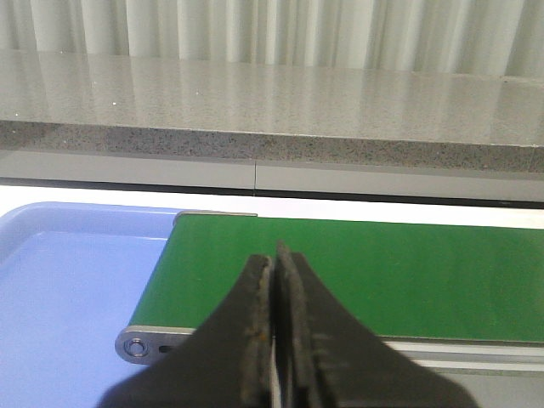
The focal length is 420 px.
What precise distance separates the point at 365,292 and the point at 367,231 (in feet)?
0.278

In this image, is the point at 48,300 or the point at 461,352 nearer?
the point at 461,352

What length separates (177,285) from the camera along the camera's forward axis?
1.008 ft

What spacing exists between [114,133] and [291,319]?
52.2cm

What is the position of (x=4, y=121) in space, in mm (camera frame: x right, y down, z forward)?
(-354, -83, 554)

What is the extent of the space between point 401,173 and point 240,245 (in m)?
0.311

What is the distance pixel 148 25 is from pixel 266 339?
106.3cm

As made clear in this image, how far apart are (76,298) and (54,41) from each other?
88.9 cm

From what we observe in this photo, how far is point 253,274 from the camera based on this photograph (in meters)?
0.104

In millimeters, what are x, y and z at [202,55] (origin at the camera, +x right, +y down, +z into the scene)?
(-174, -321, 1036)

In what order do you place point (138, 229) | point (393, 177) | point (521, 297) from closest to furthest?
1. point (521, 297)
2. point (138, 229)
3. point (393, 177)

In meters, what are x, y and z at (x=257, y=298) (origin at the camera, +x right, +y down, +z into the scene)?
(-0.003, 0.025, 0.092)

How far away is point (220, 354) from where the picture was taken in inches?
2.69

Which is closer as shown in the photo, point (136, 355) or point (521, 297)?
point (136, 355)

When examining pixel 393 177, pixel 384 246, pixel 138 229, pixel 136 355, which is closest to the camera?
pixel 136 355

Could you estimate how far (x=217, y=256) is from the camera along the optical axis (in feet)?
1.119

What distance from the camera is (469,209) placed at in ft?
1.912

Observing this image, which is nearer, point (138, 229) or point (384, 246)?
point (384, 246)

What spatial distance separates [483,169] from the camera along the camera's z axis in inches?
22.49

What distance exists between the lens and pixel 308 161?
22.49 inches

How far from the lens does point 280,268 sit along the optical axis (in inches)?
4.56

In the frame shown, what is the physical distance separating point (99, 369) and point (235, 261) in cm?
12.7

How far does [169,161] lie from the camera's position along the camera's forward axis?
1.898 ft
